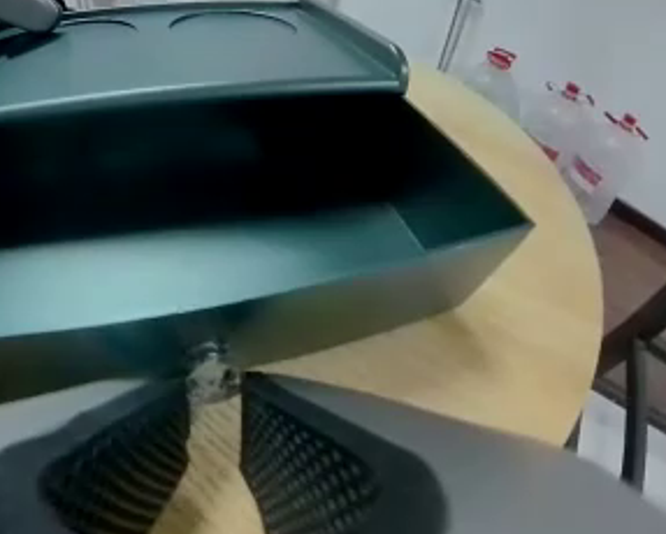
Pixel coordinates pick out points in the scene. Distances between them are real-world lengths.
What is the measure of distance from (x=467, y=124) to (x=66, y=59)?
0.344m

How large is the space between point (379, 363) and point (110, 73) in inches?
7.08

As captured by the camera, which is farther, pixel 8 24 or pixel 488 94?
pixel 488 94

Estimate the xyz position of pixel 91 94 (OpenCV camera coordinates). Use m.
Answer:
(-0.095, -0.070, 0.107)

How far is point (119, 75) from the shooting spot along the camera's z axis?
0.120 metres

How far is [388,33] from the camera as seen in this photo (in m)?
1.571

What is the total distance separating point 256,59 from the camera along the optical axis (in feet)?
0.500

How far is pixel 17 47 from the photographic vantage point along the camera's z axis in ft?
0.377

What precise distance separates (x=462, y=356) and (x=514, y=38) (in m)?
1.775

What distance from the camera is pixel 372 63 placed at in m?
0.174

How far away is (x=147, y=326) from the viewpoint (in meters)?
0.095

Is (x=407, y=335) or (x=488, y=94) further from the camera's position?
(x=488, y=94)

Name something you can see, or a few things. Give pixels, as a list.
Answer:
- small metal knob [205,365]

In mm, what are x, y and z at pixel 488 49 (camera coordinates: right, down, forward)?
(777, -945, 1466)

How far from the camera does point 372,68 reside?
0.168 m

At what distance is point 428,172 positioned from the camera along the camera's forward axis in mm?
194

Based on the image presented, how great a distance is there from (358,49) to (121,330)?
0.190 meters
